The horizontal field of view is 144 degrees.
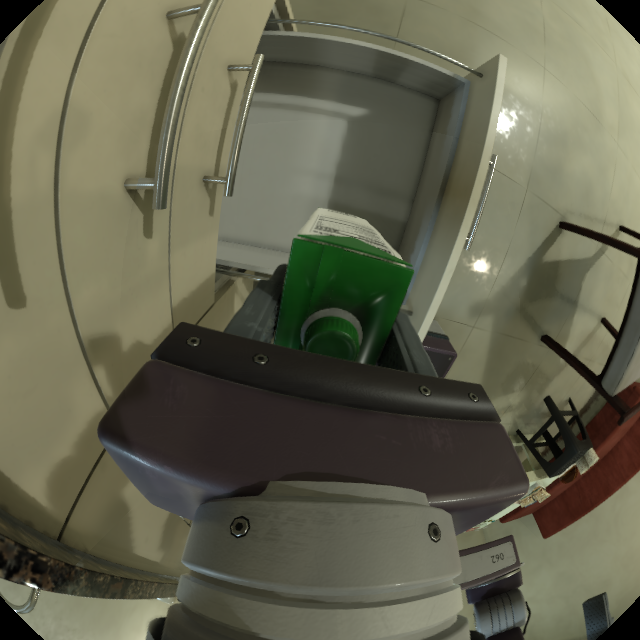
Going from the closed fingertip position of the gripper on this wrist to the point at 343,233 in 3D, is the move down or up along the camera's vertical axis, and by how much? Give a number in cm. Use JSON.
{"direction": "up", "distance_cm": 2.8}

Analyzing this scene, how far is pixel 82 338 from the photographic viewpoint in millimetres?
136

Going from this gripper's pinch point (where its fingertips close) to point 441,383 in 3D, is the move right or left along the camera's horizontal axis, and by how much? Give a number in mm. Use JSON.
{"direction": "right", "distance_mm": 32}

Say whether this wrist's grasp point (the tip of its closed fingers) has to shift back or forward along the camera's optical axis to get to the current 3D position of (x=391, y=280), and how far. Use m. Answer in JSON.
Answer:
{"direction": "back", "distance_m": 0.071}

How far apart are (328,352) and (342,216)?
15.3cm

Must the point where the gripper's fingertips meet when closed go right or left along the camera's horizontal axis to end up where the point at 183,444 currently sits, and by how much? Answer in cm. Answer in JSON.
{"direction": "left", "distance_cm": 3.5}

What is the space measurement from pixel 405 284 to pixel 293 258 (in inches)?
2.08

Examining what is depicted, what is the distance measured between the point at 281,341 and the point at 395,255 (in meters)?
0.075

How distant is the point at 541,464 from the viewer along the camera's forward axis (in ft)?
3.343

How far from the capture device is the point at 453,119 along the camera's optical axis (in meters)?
0.356

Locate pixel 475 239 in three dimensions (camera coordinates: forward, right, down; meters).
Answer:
(0.762, 0.556, -0.288)

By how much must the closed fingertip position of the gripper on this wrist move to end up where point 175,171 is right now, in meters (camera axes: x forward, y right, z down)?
(0.021, -0.160, -0.134)

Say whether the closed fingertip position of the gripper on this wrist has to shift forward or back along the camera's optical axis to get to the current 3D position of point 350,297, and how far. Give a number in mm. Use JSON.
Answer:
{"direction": "back", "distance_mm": 66}

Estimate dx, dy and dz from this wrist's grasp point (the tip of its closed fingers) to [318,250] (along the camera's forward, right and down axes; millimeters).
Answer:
(-76, -9, -9)

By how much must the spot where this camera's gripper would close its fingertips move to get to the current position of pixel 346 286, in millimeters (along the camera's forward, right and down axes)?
(-69, 4, 6)

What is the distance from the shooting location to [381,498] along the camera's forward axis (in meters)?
0.036

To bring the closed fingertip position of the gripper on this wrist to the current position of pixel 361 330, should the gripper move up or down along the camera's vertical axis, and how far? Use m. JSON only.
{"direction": "down", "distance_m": 0.027}

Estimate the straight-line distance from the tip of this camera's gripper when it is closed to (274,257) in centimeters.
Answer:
44.7

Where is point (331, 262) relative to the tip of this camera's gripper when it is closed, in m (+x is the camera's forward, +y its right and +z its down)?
(-0.075, -0.004, -0.004)

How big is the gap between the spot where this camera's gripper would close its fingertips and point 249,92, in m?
0.269
